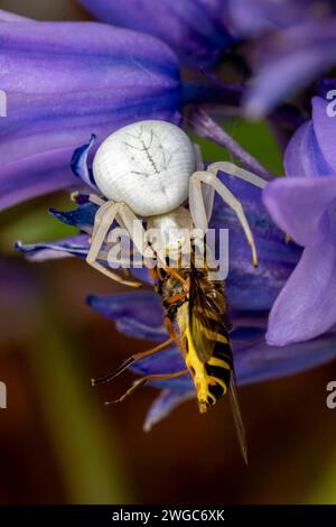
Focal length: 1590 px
Measured from the camera, the white crab spider at 158,185 is 11 centimeters away.
Along the camera's viewing axis, the hoverfly at 195,340 is 11 centimeters out.
The spot at 289,68 lies at roughly 10 centimeters from the camera.
The distance from the camera to the spot at 158,236 is 11 centimeters.
The spot at 177,260 sits 11 centimeters from the camera.
From the lens, the spot at 105,257 is about 12 centimeters away.
